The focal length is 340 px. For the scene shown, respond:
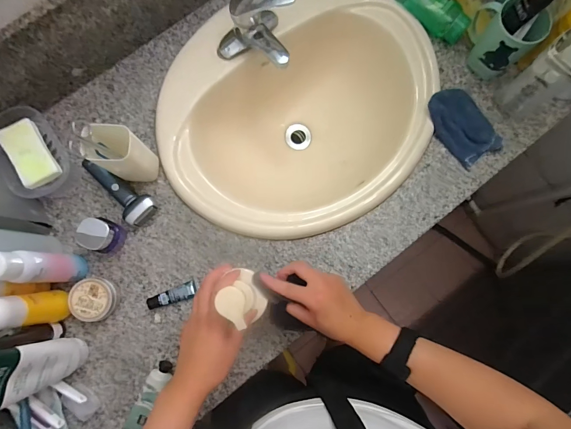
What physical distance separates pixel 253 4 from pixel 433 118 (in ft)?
1.19

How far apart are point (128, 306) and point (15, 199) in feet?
0.79

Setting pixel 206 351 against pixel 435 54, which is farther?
pixel 435 54

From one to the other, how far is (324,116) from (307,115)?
36mm

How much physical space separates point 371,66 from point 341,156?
0.19m

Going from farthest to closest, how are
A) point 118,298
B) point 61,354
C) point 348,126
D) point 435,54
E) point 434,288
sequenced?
point 434,288
point 348,126
point 435,54
point 118,298
point 61,354

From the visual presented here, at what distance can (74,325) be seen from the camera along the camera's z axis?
1.874 feet

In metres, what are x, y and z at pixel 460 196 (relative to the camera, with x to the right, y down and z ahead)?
(0.316, -0.031, 0.604)

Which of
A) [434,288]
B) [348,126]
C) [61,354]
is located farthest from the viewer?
[434,288]

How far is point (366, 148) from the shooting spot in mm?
748

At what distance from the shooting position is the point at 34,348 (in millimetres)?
452

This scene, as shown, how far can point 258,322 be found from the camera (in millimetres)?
569

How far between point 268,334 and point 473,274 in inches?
40.50

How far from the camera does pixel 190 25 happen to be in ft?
2.17

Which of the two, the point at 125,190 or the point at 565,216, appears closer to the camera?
the point at 125,190

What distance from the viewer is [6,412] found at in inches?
20.45

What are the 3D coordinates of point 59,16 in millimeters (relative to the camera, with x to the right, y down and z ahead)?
(-323, -282, 520)

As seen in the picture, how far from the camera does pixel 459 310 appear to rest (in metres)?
1.24

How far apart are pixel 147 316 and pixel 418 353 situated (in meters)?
0.43

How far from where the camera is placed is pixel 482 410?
1.126ft

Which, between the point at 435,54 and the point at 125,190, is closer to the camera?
the point at 125,190

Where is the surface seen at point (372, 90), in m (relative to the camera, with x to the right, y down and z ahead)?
(0.177, -0.247, 0.695)

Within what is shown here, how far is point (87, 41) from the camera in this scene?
57.8 centimetres
